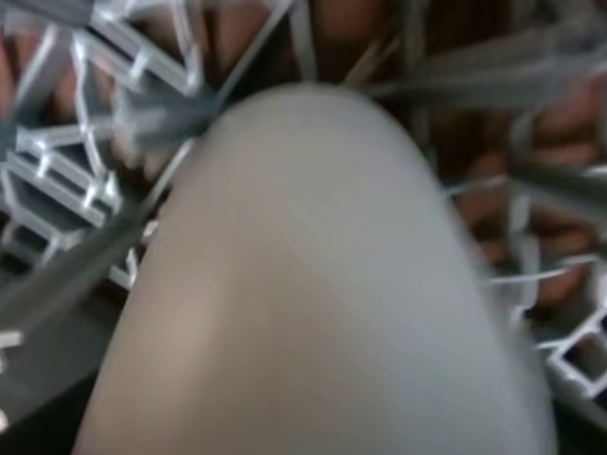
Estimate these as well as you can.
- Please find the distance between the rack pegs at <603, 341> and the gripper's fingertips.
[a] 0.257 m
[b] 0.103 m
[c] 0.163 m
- [c]
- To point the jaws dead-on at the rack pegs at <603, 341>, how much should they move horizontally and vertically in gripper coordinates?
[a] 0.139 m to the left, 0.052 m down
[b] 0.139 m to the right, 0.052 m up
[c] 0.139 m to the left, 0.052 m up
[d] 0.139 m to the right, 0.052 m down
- [d]
